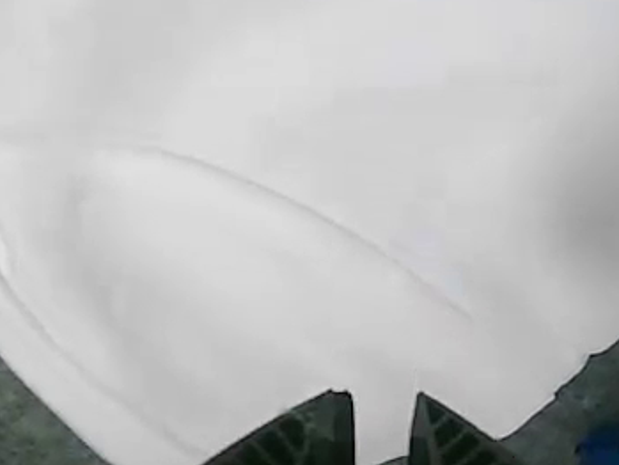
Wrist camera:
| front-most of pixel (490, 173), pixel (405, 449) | Pixel (490, 173). |
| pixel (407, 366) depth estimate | 20cm. |
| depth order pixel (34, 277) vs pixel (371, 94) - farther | Pixel (34, 277). |
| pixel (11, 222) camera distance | 20cm. |
